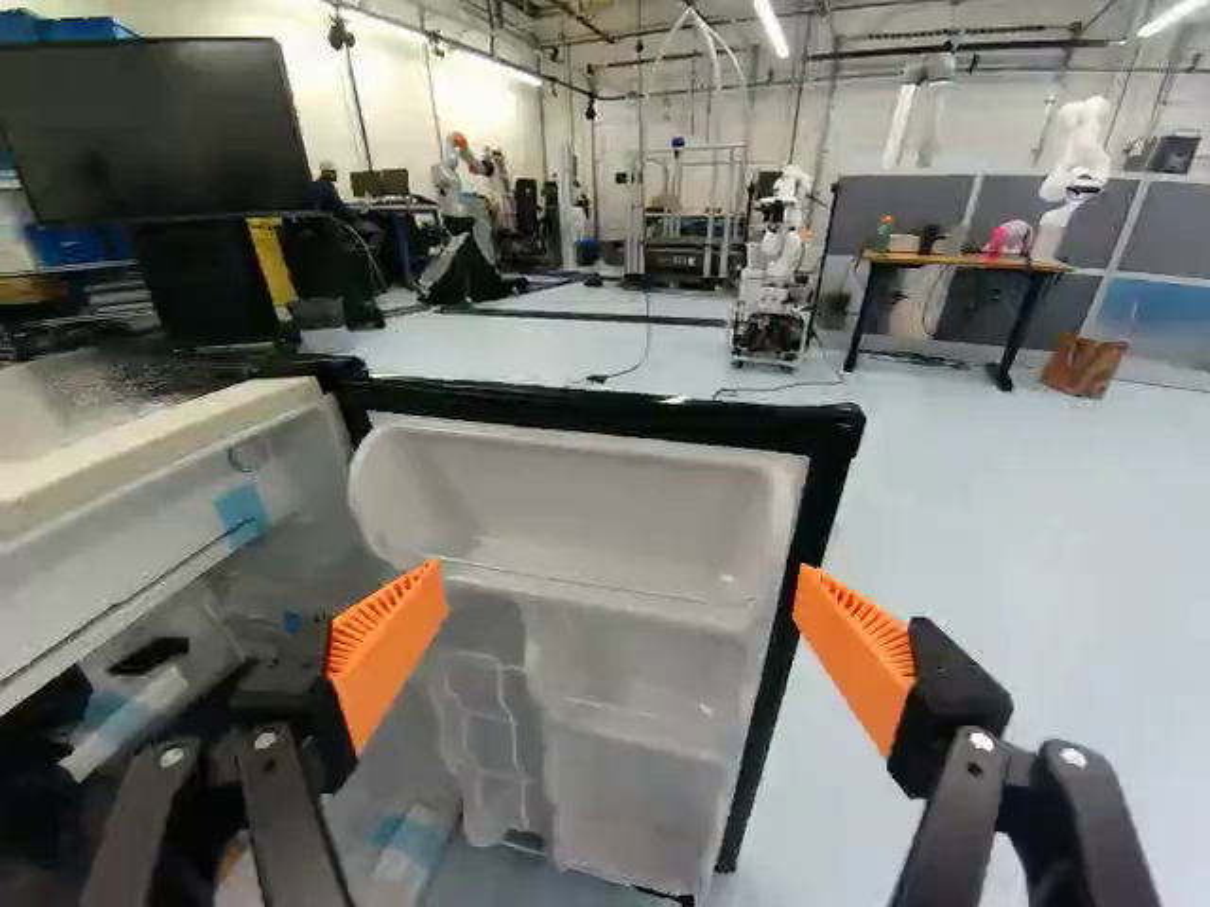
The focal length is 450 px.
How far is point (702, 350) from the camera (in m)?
3.517
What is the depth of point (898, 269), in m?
3.236
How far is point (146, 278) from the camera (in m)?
2.892
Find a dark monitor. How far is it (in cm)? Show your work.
Location: (174, 127)
Edges: (150, 39), (157, 219)
Apparent span = √((157 − 150)² + (219 − 39)²) = 180 px
Real span ≈ 100.3 cm
Distance = focal length × real span ÷ apparent span = 450 × 100.3 ÷ 180 = 250.8 cm
